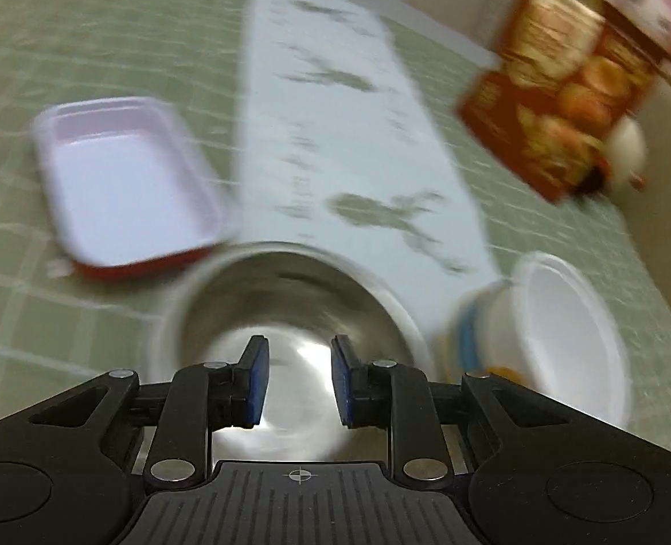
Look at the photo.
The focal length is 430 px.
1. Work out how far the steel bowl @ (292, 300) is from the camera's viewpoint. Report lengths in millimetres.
295 millimeters
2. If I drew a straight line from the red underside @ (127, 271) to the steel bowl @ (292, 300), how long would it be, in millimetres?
113 millimeters
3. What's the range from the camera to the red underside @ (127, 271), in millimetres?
245 millimeters
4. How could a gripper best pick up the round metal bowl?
Pinch its rim and keep it level
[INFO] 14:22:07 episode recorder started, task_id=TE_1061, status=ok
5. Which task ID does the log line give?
The task ID in the log line is TE_1061.
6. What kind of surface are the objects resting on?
A green patterned tablecloth with a white strip
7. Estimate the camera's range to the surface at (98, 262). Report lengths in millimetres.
228 millimeters
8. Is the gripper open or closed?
The gripper is open, with a gap between its fingers.
